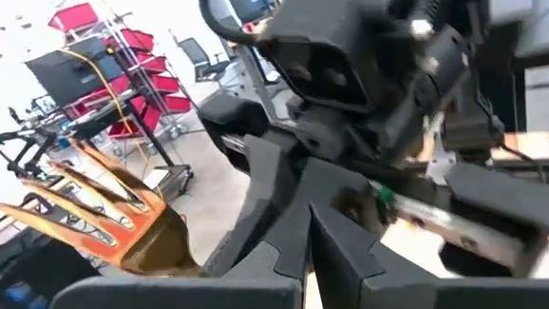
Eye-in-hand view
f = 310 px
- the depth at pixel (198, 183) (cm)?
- 307.6 cm
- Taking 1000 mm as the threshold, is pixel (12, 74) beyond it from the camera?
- Yes
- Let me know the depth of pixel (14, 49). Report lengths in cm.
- 283.5 cm
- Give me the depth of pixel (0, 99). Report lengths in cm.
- 265.7 cm
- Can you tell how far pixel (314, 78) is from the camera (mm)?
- 141 mm
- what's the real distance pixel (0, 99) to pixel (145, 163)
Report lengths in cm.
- 138.3 cm
